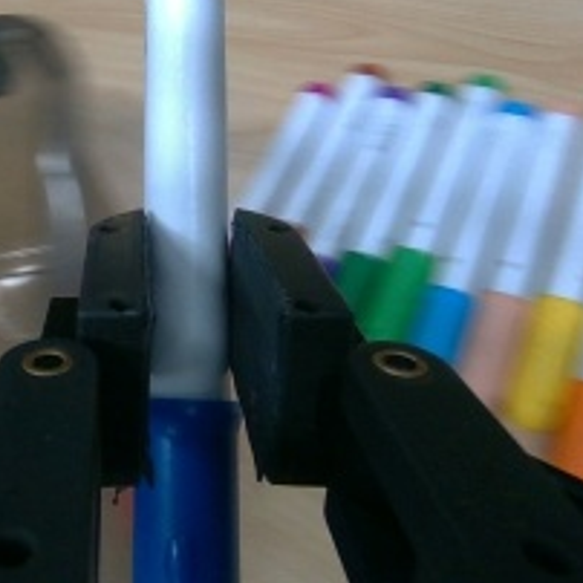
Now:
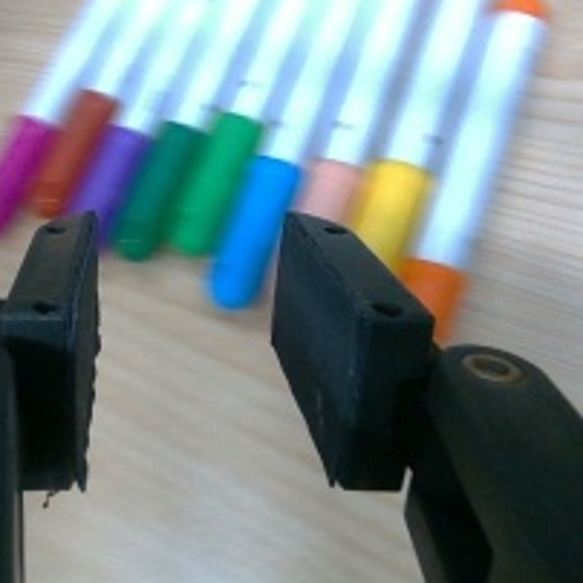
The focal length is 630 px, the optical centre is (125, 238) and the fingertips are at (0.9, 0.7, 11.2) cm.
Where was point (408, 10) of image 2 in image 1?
[559, 171]
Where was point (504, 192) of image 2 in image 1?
out of view
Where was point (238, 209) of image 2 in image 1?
[419, 329]
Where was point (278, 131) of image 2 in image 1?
[451, 265]
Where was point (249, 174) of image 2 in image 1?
[427, 300]
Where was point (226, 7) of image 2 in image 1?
[397, 157]
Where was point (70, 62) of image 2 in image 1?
[261, 193]
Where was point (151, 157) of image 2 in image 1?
[337, 279]
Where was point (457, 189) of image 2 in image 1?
out of view
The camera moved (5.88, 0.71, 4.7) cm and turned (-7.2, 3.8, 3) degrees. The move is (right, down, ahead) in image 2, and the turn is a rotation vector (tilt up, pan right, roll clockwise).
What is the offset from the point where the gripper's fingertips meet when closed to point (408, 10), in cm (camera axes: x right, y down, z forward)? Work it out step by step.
Match in image 1: (559, 171)
Lens distortion: small
Corrected for the turn = (559, 171) rotated by (7.2, -3.8, -3) degrees = (503, 73)
Disparity in x = 503 - 408 = 95 px
Pixels from centre = 503 - 125 = 378 px
Depth = (focal length * move right - pixels from centre * move ahead) / disparity = (630 * 5.88 - 378 * 4.7) / 95 = (3704.4 - 1776.6) / 95 = 1927.8 / 95 = 20.3 cm
Right of the camera = (x - centre x) * depth / focal length = (408 - 125) * 20.3 / 630 = 9.1 cm
Down from the camera = (y - centre y) * depth / focal length = (10 - 238) * 20.3 / 630 = -7.3 cm
Offset = (right, down, depth) - fingertips = (9.1, -7.3, 20.3) - (0.9, 0.7, 11.2) = (8.2, -8.0, 9.1) cm
Between the fingers? no
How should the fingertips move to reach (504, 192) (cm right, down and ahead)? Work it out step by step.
Match in image 1: out of view, so can't triangulate
Depth: about 18.3 cm
Right of the camera = (x - centre x) * depth / focal length = (504 - 125) * 18.3 / 630 = 11.0 cm
Down from the camera = (y - centre y) * depth / focal length = (192 - 238) * 18.3 / 630 = -1.3 cm
Offset = (right, down, depth) - fingertips = (11.0, -1.3, 18.3) - (0.9, 0.7, 11.2) = (10.1, -2.0, 7.1) cm
Between the fingers? no
